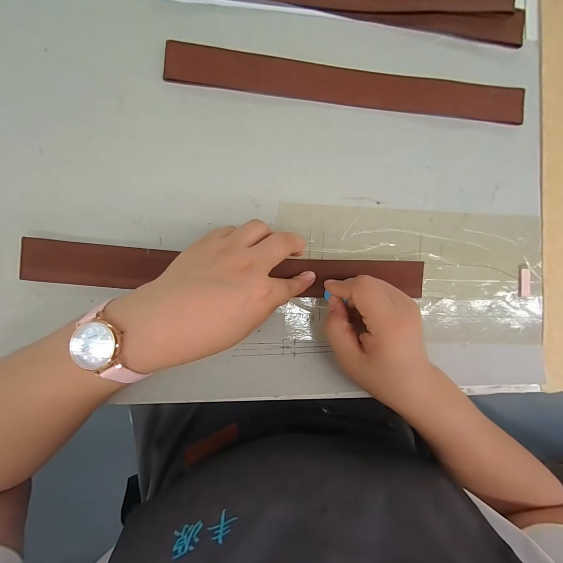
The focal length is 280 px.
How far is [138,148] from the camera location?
252 millimetres

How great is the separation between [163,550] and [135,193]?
263mm

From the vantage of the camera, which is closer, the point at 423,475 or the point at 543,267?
the point at 423,475

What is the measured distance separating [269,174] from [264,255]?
3.90 inches

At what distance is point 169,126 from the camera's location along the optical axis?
10.05 inches

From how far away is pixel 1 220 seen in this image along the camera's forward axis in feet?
0.761

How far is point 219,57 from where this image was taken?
0.847 feet

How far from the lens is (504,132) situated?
0.291 meters

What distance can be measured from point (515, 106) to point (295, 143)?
244 millimetres

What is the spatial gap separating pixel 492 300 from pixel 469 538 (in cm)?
20.8

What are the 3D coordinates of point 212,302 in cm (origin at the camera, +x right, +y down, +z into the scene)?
(-4.4, 1.3, 17.7)

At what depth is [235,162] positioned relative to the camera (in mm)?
256

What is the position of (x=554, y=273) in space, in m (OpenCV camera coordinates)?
(0.288, -0.009, 0.290)

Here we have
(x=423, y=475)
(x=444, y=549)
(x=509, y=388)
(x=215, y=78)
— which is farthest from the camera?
(x=509, y=388)

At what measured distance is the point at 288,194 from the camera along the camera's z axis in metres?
0.261

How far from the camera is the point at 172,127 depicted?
256 millimetres

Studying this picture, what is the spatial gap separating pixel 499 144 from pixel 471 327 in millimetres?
195

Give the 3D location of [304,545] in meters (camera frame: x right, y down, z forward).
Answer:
(0.014, 0.157, 0.163)

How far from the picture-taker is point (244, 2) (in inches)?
10.18

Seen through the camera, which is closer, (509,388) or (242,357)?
(242,357)

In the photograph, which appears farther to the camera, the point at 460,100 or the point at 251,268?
the point at 460,100

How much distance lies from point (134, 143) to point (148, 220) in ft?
0.237

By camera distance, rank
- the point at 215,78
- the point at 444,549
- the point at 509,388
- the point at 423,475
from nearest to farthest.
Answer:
1. the point at 444,549
2. the point at 423,475
3. the point at 215,78
4. the point at 509,388
